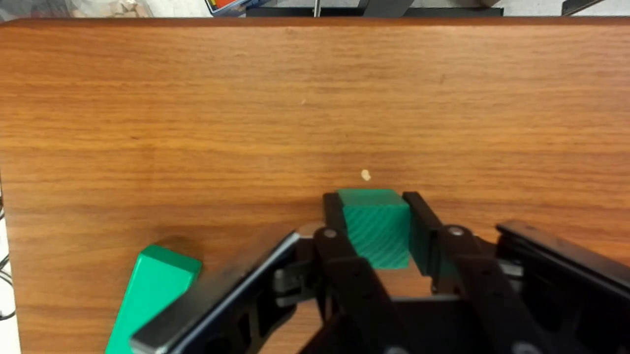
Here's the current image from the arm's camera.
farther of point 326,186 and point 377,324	Point 326,186.
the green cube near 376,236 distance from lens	159 mm.
